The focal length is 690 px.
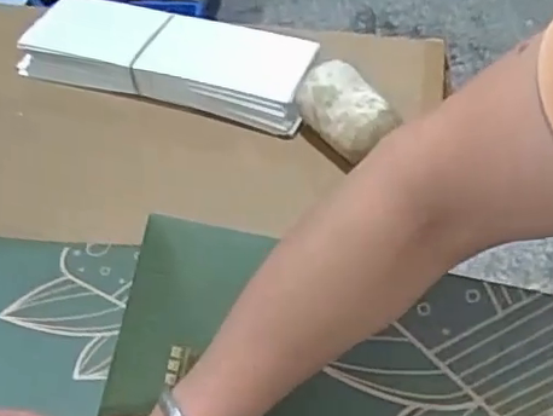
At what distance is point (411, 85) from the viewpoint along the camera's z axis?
27.90 inches

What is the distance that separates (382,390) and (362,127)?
237 millimetres

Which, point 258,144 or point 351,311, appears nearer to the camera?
point 351,311

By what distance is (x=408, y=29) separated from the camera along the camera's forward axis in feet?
6.943

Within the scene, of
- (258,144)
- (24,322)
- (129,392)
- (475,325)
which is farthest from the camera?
(258,144)

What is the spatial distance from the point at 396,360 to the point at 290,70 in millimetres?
364

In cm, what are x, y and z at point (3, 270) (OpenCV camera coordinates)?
(-20.8, 4.7, 52.2)

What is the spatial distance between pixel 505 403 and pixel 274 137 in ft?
1.071

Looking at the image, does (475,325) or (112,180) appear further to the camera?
(112,180)

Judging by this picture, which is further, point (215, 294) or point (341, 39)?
point (341, 39)

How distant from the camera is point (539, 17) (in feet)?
7.290

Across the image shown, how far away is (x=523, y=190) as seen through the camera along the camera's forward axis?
0.974ft

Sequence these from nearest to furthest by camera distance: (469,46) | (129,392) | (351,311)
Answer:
(351,311) → (129,392) → (469,46)

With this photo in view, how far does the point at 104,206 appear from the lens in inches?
25.81

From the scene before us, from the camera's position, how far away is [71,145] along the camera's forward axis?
65.6cm

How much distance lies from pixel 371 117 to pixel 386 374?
23.6cm

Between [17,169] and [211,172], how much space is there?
185 millimetres

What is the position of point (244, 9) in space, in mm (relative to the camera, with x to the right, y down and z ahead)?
(-99, -606, 2145)

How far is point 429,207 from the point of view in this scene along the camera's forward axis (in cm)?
31.0

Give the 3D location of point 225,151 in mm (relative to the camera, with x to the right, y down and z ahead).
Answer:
(-47, -51, 641)

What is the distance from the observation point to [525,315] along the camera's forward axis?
394 millimetres

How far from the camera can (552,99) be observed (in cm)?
25.6

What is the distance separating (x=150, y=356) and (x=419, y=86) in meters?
0.409
